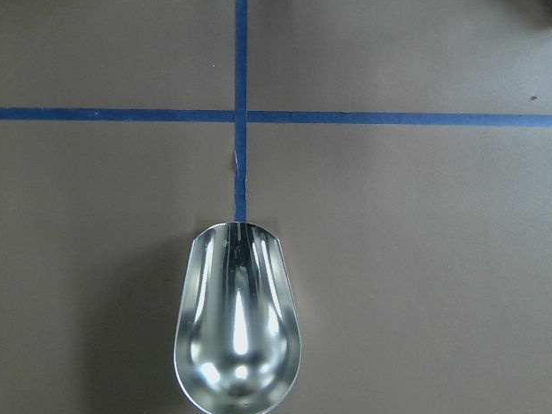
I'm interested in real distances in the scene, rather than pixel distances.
point 406,251 → point 439,82 length: 14.8 cm
distance camera to point 301,15: 34.3 cm
Distance (point 108,121, point 73,150): 3.6 cm
estimated 3D distance, point 376,302 to point 301,15: 25.2 cm
